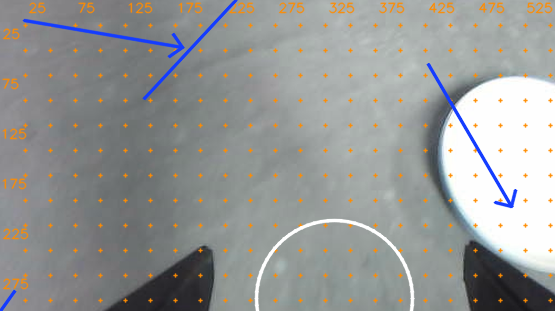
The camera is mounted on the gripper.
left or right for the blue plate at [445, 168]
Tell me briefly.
To bring the tool in line with the blue plate at [445, 168], nudge it right.
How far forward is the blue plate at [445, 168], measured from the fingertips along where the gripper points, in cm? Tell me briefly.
The approach-axis offset between the TCP and the blue plate at [445, 168] is 34.2 cm.
